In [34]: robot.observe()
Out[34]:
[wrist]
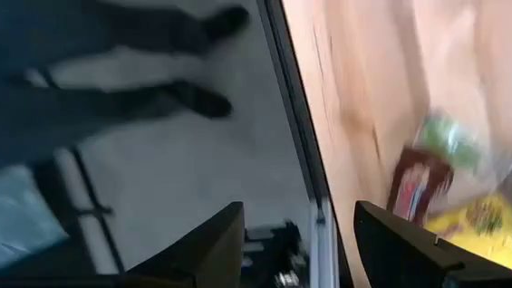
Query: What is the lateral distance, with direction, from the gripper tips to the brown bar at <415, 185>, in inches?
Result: My estimate is 4.1 inches to the right.
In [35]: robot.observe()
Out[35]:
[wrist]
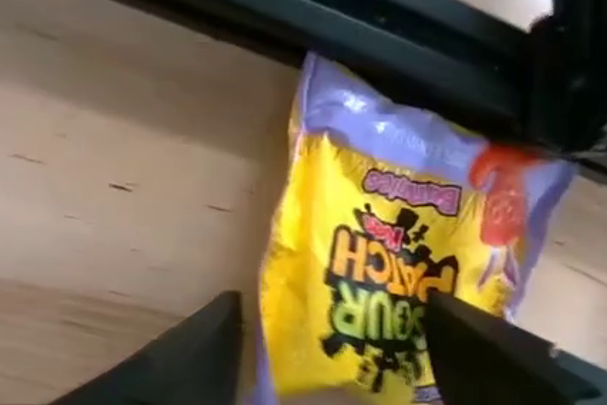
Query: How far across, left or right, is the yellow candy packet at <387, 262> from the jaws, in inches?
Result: 0.4 inches to the right to line up with the yellow candy packet at <387, 262>.
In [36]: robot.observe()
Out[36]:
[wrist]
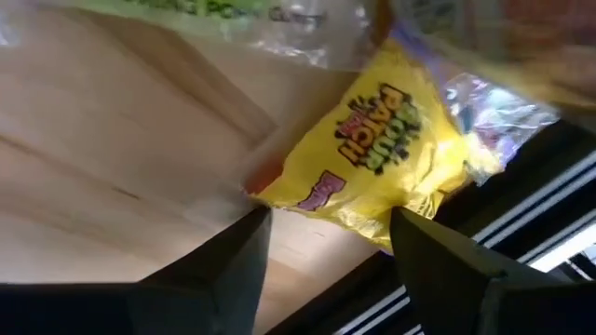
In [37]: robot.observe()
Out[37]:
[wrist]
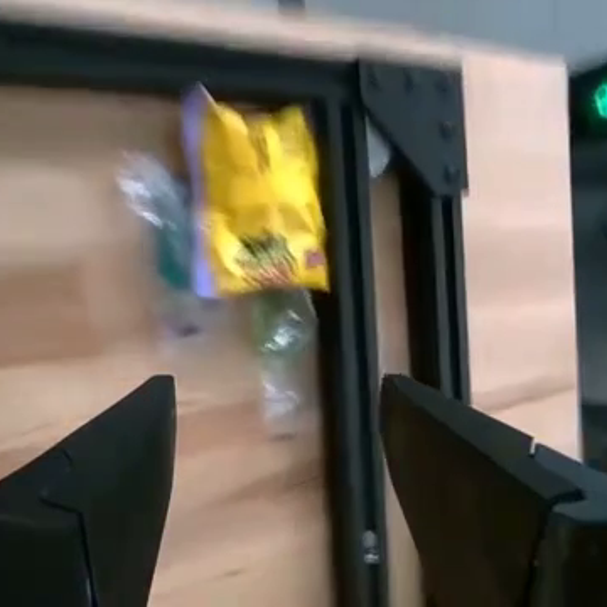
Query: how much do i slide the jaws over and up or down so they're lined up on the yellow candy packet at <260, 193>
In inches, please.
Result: Roughly 0.1 inches to the left and 0.9 inches up.
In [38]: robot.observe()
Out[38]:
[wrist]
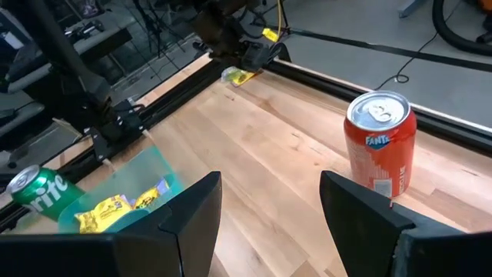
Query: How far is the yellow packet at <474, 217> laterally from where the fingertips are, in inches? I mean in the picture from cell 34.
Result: Looks like 5.7 inches to the right.
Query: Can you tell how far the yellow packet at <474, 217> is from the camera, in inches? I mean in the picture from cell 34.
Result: The yellow packet at <474, 217> sits about 8.9 inches away.
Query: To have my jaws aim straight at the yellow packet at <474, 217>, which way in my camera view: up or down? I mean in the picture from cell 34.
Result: Down, in the image.
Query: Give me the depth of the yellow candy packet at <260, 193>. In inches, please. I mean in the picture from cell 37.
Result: About 8.0 inches.
